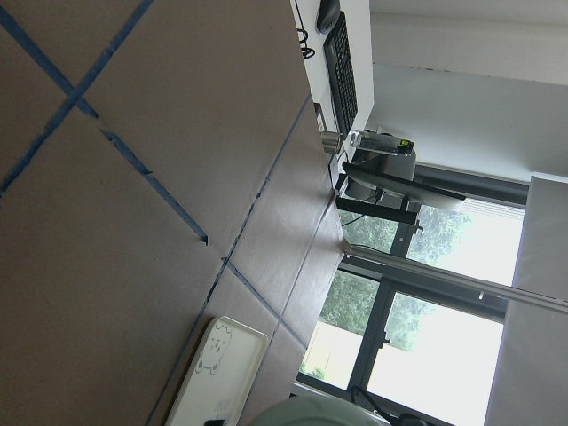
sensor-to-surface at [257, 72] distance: 64.3 cm
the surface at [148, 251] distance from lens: 50.6 cm
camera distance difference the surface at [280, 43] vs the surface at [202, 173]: 11.8 cm
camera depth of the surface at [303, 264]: 110.9 cm
